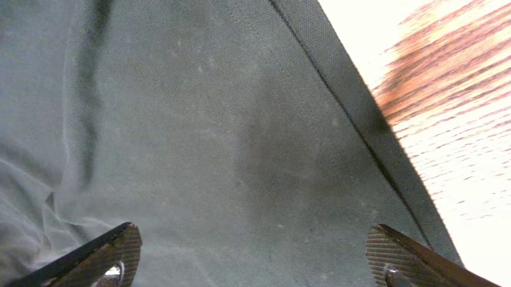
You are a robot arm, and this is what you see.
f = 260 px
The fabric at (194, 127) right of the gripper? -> No.
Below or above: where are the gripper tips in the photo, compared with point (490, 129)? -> Below.
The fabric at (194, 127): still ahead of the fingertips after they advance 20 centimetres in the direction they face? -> No.
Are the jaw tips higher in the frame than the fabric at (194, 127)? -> No.
